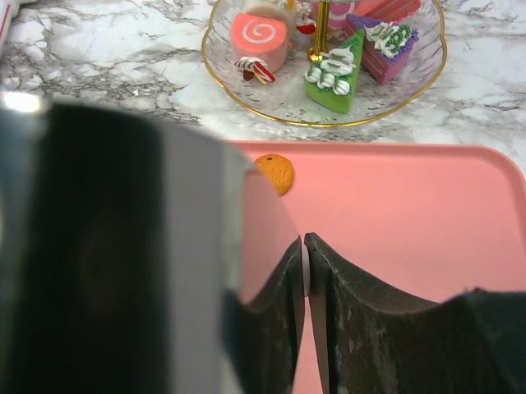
[request] Along the camera's axes (x right, y forward, z up), how many inches is the green wedge cake from the gripper's fingertips in x, in y, and in z? Make each value positive if it lies on that axis's positive side of the fingertips.
[reply] (2.5, 5.3, 5.0)
